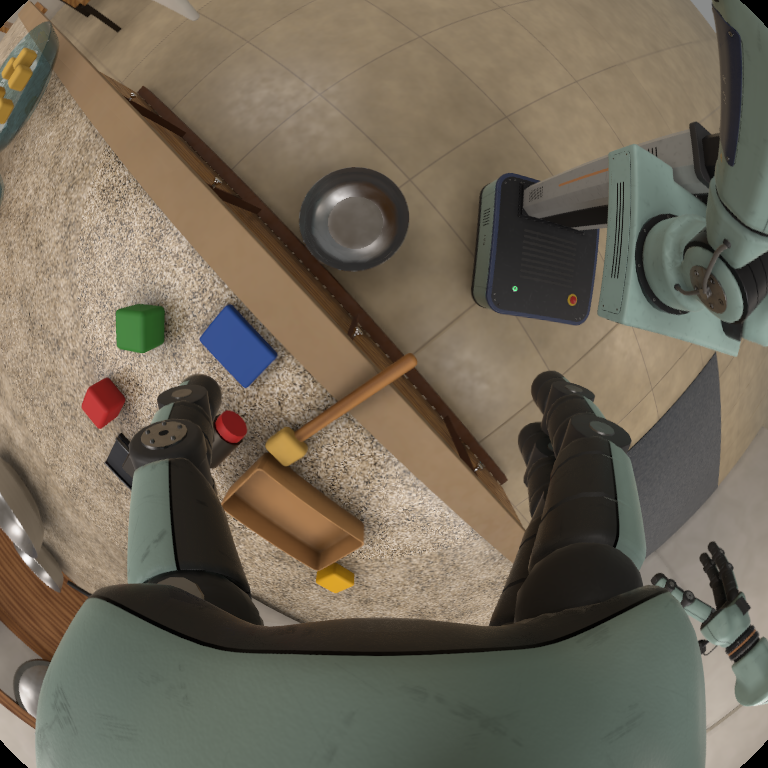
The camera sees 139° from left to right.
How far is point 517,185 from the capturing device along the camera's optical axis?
0.92 meters

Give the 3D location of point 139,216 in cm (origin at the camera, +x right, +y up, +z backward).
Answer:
(-36.5, 25.0, -32.4)

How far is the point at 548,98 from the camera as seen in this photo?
94.5cm

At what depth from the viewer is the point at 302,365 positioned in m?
0.41

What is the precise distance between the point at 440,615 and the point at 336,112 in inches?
72.80

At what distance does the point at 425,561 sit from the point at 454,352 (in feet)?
3.29

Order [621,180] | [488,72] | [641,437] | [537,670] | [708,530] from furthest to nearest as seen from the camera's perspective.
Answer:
[708,530] > [641,437] > [488,72] > [621,180] > [537,670]

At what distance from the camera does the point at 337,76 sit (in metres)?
0.92

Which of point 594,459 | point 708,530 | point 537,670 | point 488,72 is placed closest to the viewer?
point 537,670

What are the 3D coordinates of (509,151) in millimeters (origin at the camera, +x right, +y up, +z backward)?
(565, 1047, -1073)

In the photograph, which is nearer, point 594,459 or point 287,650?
point 287,650

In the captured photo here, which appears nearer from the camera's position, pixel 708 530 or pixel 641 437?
pixel 641 437

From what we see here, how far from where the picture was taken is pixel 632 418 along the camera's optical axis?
1594 mm

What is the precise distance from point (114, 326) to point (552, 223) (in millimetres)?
1319

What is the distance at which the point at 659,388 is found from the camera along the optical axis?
152.8 cm

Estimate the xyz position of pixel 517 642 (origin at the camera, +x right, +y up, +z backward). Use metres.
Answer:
(0.016, -0.031, -0.026)

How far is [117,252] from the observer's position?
0.34m

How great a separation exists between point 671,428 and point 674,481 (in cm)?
72.6

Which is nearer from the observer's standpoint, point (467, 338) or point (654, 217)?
point (654, 217)

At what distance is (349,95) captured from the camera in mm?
966

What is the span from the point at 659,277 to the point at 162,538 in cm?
55.1

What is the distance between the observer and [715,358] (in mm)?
1457

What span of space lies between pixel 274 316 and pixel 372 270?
0.97 metres
